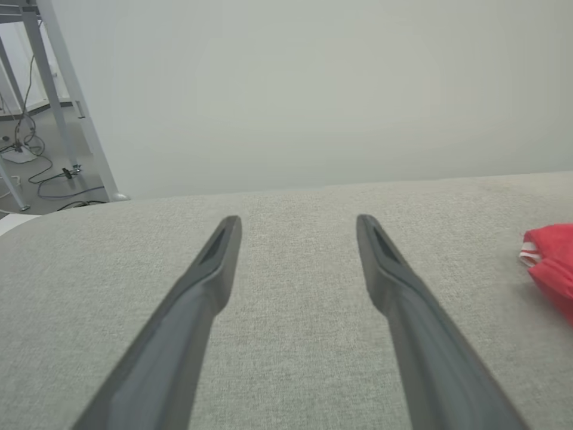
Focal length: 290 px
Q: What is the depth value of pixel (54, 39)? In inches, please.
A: about 19.8 in
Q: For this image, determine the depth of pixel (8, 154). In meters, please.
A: about 1.609 m
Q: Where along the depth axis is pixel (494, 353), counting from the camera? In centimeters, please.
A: about 20.2 cm
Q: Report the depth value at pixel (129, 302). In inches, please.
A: about 10.0 in
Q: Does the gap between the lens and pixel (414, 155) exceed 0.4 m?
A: yes
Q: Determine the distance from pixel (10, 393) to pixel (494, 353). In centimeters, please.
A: about 33.9 cm
